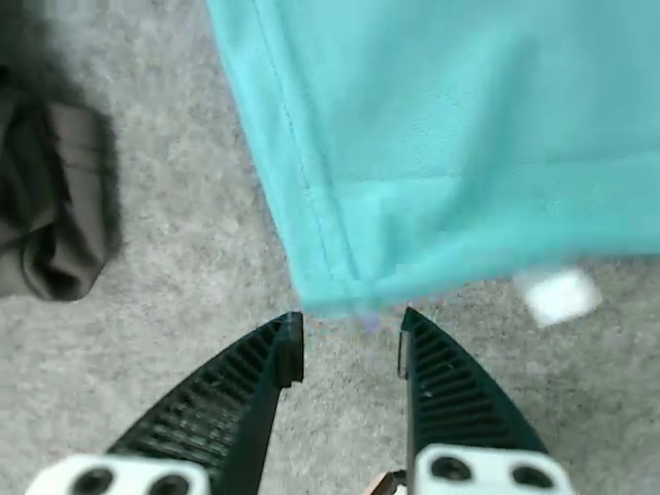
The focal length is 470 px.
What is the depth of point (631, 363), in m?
0.174
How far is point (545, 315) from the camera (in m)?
0.167
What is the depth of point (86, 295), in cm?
15.5
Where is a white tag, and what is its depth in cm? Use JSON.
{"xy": [557, 294], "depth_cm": 16.4}
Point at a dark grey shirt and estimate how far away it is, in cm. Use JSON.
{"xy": [52, 228], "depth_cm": 14.9}
